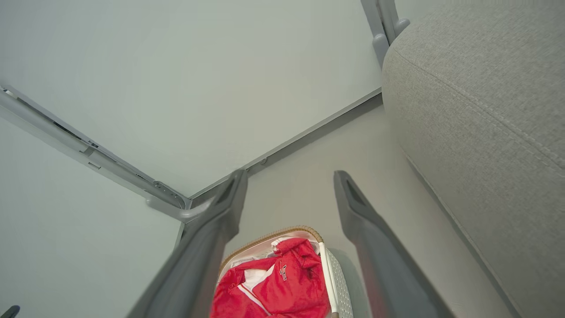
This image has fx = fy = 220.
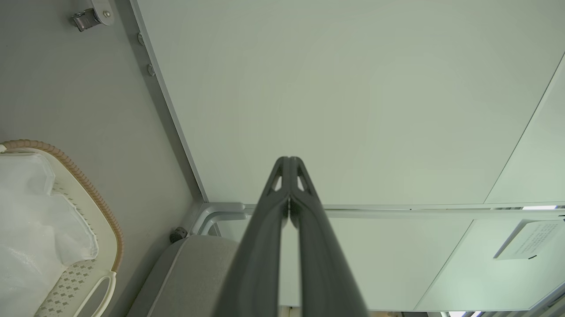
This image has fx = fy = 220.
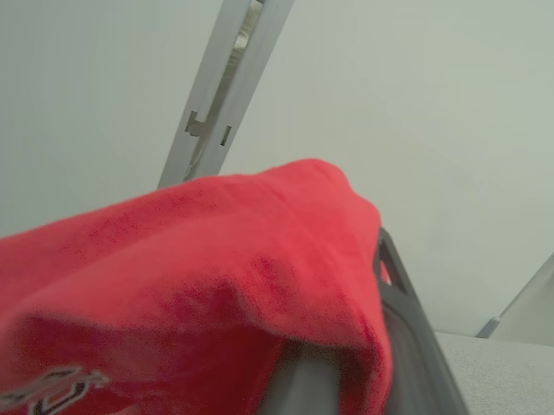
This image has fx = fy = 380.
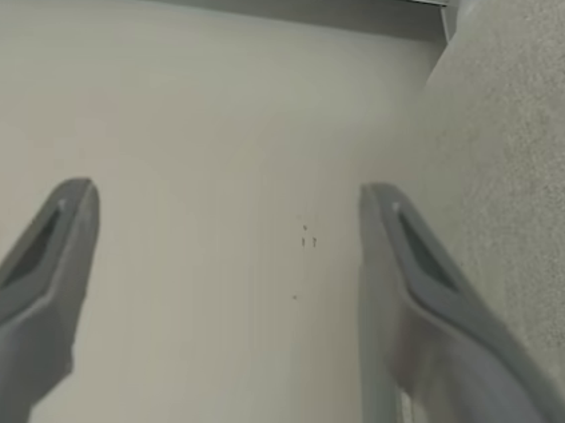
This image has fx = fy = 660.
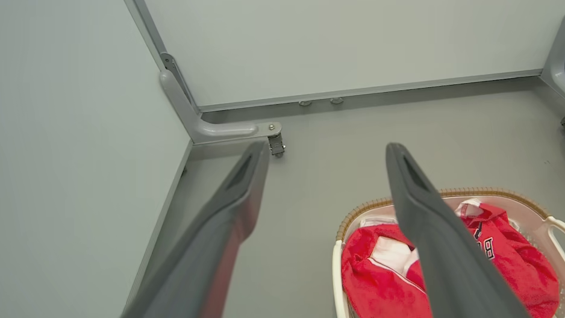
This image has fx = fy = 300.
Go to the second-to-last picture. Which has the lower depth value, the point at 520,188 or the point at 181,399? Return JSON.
{"value": "point at 520,188"}
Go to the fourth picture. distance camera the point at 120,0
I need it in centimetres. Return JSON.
{"value_cm": 64.8}
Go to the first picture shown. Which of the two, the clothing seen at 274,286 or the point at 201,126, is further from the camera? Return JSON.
{"value": "point at 201,126"}
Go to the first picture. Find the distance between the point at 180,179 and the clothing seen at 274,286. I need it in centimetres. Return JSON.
{"value_cm": 64.2}
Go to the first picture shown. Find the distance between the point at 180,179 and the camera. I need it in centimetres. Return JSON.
{"value_cm": 91.0}
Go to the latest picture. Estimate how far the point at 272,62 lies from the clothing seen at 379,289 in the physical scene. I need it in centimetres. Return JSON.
{"value_cm": 53.8}
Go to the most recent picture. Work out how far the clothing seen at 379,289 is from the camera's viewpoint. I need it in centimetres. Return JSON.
{"value_cm": 37.6}
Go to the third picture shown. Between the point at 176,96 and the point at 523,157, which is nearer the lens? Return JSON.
{"value": "point at 176,96"}
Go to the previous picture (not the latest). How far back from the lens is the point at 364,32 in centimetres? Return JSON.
{"value_cm": 67.9}
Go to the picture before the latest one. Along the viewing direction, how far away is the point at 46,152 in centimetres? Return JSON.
{"value_cm": 52.7}
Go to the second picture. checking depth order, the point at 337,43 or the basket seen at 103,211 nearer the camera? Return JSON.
{"value": "basket seen at 103,211"}
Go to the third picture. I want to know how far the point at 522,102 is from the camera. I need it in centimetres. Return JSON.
{"value_cm": 71.3}
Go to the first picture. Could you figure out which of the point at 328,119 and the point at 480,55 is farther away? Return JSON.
{"value": "point at 328,119"}
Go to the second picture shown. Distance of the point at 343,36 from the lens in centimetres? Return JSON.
{"value_cm": 54.1}
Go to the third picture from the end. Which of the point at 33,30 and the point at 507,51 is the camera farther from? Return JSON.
{"value": "point at 507,51"}
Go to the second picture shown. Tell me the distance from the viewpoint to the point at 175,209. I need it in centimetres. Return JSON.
{"value_cm": 82.8}
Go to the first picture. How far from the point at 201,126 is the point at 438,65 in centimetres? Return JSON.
{"value_cm": 67.9}
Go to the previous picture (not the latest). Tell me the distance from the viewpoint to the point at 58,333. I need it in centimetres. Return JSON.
{"value_cm": 8.6}
